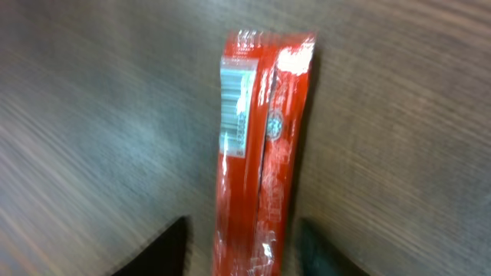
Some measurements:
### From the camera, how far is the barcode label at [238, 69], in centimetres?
7.8 centimetres

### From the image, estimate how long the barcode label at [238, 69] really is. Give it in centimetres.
3.1 centimetres

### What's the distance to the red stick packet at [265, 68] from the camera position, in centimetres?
7.5 centimetres

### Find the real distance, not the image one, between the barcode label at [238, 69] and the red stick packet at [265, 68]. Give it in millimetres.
8 millimetres

